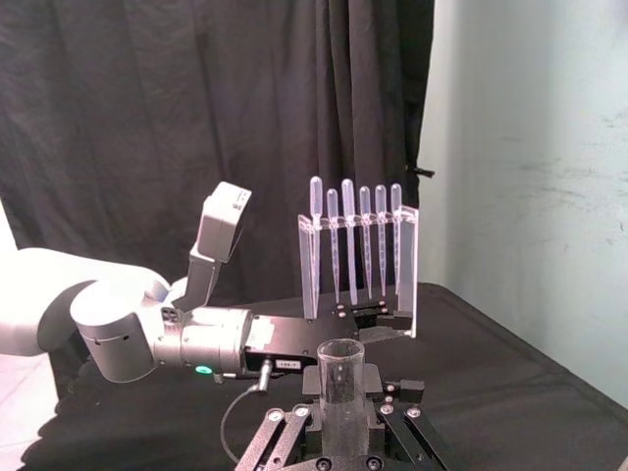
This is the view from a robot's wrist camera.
Tell me how far into the scene the spot at pixel (335, 103) sits, measured from the camera. Roughly is fine. Answer: 0.97 metres from the camera.
Is the distance from the camera to the spot at pixel (345, 336) smaller than the distance from the camera to the spot at pixel (258, 89)? Answer: yes
What's the depth of the spot at pixel (562, 147) in this frame? Roughly is fine. Answer: It's 0.78 metres away.
please estimate depth for the spot at pixel (17, 81)
Roughly is fine. Answer: I'd estimate 1.07 metres.
From the camera, how far is the spot at pixel (507, 233)? Roughly is fine. Answer: 0.98 metres or so.
Depth reading at the spot at pixel (403, 170)? Roughly is fine. Answer: Depth: 0.93 metres.
Estimate how far the spot at pixel (403, 170) lies from the spot at pixel (335, 103) in the physical scene. Roughly is fine. Answer: I get 0.24 metres.
